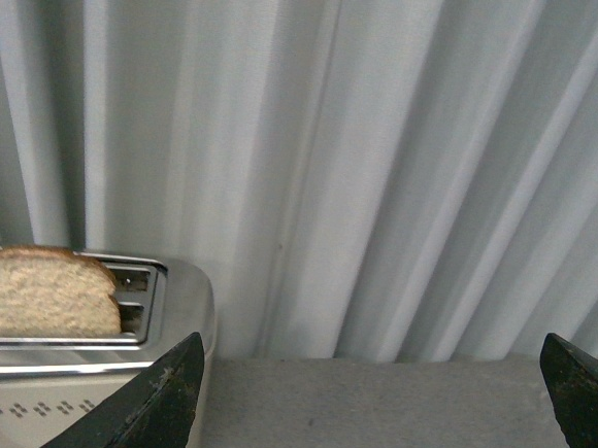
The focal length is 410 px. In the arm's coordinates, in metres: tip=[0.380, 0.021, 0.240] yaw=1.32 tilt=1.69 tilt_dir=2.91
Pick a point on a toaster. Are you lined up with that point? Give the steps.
Toaster: pixel (54, 378)
Going straight down, the gripper lands: below the image
Error right in the image ≈ -0.165 m
Error up in the image ≈ 0.135 m
Image right, in the arm's axes = (cos(yaw), sin(yaw)) = (cos(1.32), sin(1.32)) = (0.248, 0.969)
Image up, in the arm's axes = (-sin(yaw), cos(yaw)) = (-0.969, 0.248)
Move = error right * image right + error up * image up = -0.165 * (0.248, 0.969) + 0.135 * (-0.969, 0.248) = (-0.172, -0.126) m
New position = tip + move = (0.380, 0.021) + (-0.172, -0.126) = (0.208, -0.105) m
Length of the move = sqrt((-0.172)^2 + (-0.126)^2) = 0.213 m
Lined up (within 0.02 m)? 0.213 >= 0.02, so no
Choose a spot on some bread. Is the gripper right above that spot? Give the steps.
Bread: pixel (56, 293)
Going straight down, the gripper lands: below the image
Error right in the image ≈ -0.191 m
Error up in the image ≈ 0.185 m
Image right, in the arm's axes = (cos(yaw), sin(yaw)) = (cos(1.32), sin(1.32)) = (0.248, 0.969)
Image up, in the arm's axes = (-sin(yaw), cos(yaw)) = (-0.969, 0.248)
Move = error right * image right + error up * image up = -0.191 * (0.248, 0.969) + 0.185 * (-0.969, 0.248) = (-0.227, -0.139) m
New position = tip + move = (0.380, 0.021) + (-0.227, -0.139) = (0.153, -0.118) m
Length of the move = sqrt((-0.227)^2 + (-0.139)^2) = 0.266 m
Lined up (within 0.02 m)? 0.266 >= 0.02, so no
